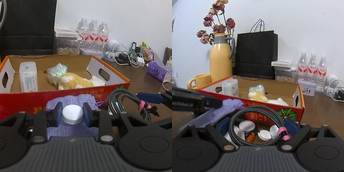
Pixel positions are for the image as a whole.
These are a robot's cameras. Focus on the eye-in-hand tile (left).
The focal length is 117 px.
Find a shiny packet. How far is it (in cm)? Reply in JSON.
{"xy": [57, 72], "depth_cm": 33.7}
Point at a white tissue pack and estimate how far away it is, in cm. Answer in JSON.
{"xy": [28, 76], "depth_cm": 24.5}
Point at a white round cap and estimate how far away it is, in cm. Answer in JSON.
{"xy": [72, 115], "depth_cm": 13.2}
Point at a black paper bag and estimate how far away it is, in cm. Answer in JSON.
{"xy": [29, 23], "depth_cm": 44.4}
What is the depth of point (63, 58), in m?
0.432
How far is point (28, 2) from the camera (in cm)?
40.3
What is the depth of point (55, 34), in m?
0.462
